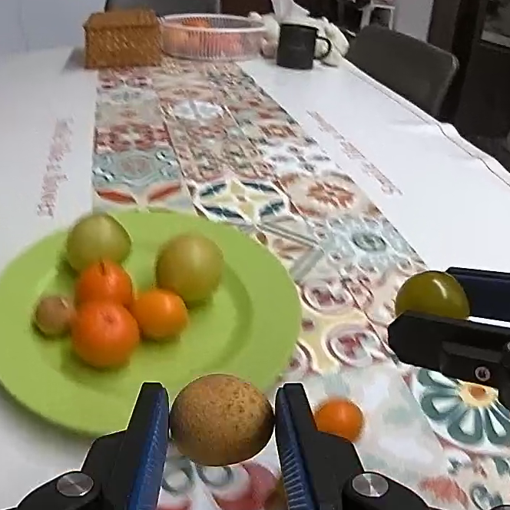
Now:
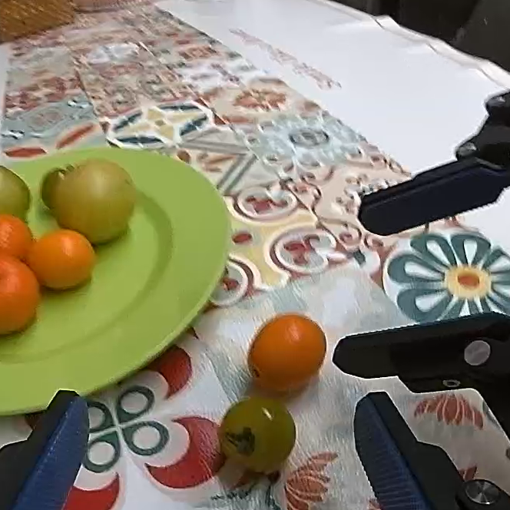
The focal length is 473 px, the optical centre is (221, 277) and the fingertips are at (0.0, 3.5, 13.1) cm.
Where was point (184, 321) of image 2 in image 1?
[255, 387]
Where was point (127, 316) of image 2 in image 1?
[208, 372]
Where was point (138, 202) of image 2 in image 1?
[224, 275]
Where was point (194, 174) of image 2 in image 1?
[274, 261]
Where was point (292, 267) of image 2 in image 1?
[343, 358]
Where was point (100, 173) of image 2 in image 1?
[198, 245]
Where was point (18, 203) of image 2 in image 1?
[120, 253]
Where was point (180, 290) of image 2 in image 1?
[254, 361]
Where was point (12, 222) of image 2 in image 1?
[118, 271]
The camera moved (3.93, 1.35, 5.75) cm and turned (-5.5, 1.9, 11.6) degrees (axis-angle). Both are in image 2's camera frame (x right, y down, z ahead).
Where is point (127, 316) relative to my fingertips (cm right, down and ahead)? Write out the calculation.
Match in image 1: (208, 372)
Lens distortion: small
Corrected for the turn = (208, 372) rotated by (5.5, -1.9, -11.6) degrees = (207, 328)
Shift in x = 207 - 127 = 80 px
Pixels from centre = 207 - 221 = -14 px
Depth = (focal length · move right - pixels from centre · move ahead) / shift = (473 · 3.93 - (-14) · 5.75) / 80 = (1858.89 - (-80.5)) / 80 = 1939.39 / 80 = 24.2 cm
Right of the camera = (x - centre x) · depth / focal length = (127 - 221) · 24.2 / 473 = -4.8 cm
Down from the camera = (y - centre y) · depth / focal length = (316 - 277) · 24.2 / 473 = 2.0 cm
From the fingertips = (right, down, depth) - fingertips = (-4.8, 2.0, 24.2) - (0.0, 3.5, 13.1) = (-4.8, -1.5, 11.1) cm
If I closed now, would that point be between the fingertips? no
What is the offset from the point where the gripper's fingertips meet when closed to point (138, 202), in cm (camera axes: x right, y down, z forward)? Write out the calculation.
Match in image 1: (224, 275)
Lens distortion: small
Corrected for the turn = (224, 275) rotated by (5.5, -1.9, -11.6) degrees = (203, 231)
Shift in x = 203 - 138 = 65 px
Pixels from centre = 203 - 221 = -18 px
Depth = (focal length · move right - pixels from centre · move ahead) / shift = (473 · 3.93 - (-18) · 5.75) / 65 = (1858.89 - (-103.5)) / 65 = 1962.39 / 65 = 30.2 cm
Right of the camera ≈ -5.4 cm
Down from the camera ≈ -4.9 cm
From the fingertips = (right, down, depth) - fingertips = (-5.4, -4.9, 30.2) - (0.0, 3.5, 13.1) = (-5.4, -8.4, 17.1) cm
If I closed now, would that point be between the fingertips? no
